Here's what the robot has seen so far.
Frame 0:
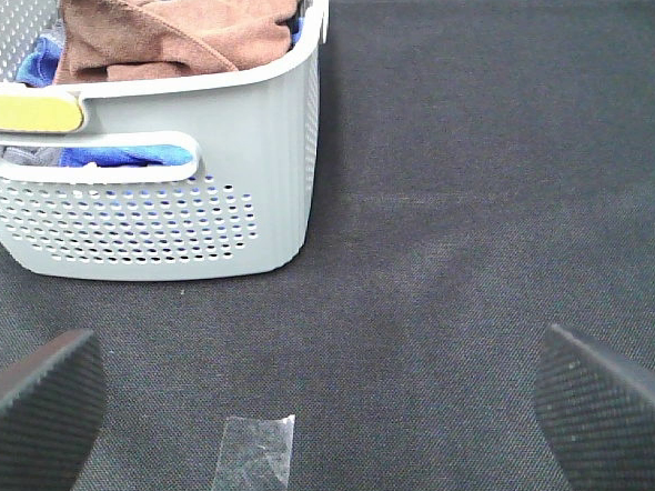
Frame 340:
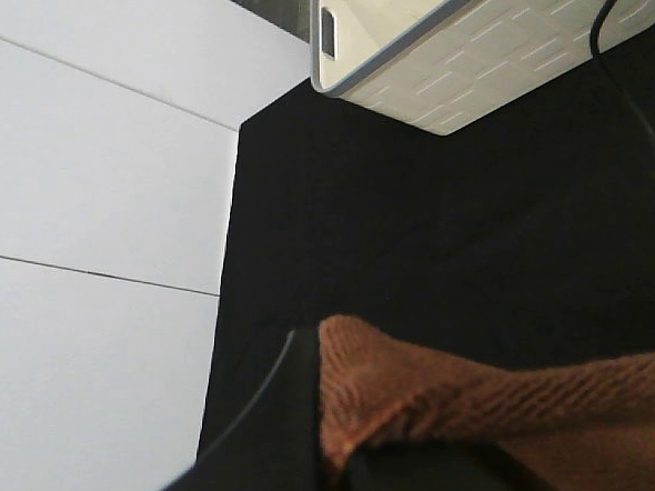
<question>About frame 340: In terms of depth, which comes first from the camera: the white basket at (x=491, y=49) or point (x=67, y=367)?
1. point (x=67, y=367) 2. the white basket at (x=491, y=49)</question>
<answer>2</answer>
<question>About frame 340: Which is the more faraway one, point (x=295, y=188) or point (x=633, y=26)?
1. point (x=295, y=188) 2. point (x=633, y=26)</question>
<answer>1</answer>
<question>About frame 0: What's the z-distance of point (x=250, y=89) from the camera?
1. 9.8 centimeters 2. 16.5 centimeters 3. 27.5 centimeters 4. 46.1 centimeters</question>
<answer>3</answer>
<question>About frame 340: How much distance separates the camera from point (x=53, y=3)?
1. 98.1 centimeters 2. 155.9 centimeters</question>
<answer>1</answer>
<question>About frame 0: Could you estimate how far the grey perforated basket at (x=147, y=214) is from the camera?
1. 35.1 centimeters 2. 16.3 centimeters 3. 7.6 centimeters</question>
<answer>1</answer>
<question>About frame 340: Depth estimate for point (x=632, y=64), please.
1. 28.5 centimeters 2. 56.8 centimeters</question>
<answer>2</answer>
